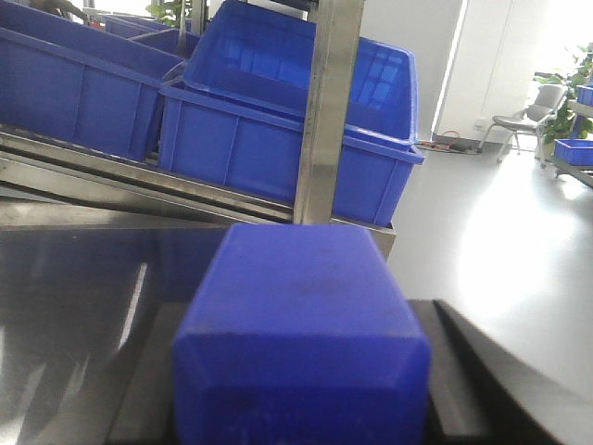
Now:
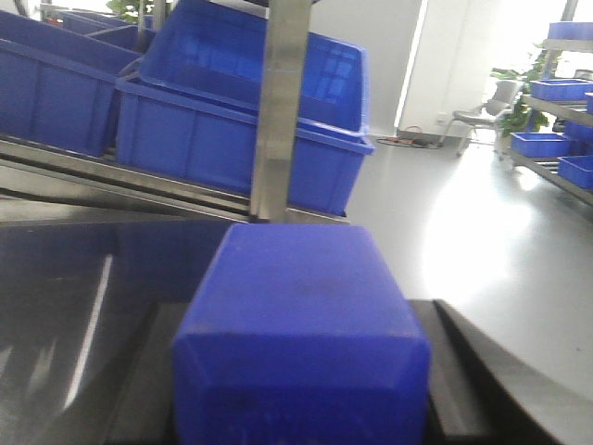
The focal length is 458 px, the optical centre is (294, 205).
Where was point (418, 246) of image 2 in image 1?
[456, 255]
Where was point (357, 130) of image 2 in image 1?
[406, 138]
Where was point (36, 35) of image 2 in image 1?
[81, 39]
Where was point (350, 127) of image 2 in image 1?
[398, 135]
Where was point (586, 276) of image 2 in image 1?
out of view
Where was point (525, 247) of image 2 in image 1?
[571, 259]
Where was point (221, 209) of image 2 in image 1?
[264, 218]
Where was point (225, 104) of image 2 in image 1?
[270, 109]
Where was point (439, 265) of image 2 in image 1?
[479, 277]
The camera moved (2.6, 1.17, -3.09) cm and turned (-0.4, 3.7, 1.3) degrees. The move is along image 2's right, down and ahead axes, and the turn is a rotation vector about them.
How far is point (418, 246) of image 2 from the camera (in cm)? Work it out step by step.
Same point in image 1: (456, 255)
Lens distortion: small
Without the rotation = (456, 255) rotated by (0.4, -3.7, -1.3) degrees = (424, 248)
Disparity in x = 424 - 418 = 6 px, too small to triangulate
Depth ≈ 253.4 cm
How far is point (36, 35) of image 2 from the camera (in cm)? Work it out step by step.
Same point in image 1: (81, 39)
Lens distortion: small
Without the rotation = (81, 39) rotated by (0.4, -3.7, -1.3) degrees = (39, 35)
Disparity in x = 39 - 36 = 3 px, too small to triangulate
Depth ≈ 103.2 cm
